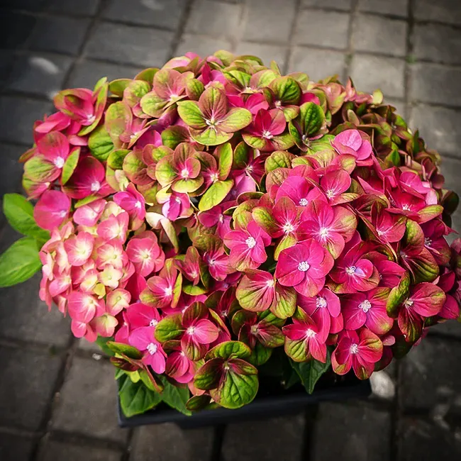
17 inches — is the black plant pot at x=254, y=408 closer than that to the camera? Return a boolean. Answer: false
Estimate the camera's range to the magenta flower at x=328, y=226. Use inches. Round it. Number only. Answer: 20
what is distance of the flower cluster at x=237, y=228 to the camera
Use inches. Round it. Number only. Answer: 21
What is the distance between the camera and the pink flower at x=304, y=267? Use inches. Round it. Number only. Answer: 20
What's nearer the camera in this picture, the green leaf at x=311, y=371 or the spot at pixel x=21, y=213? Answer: green leaf at x=311, y=371
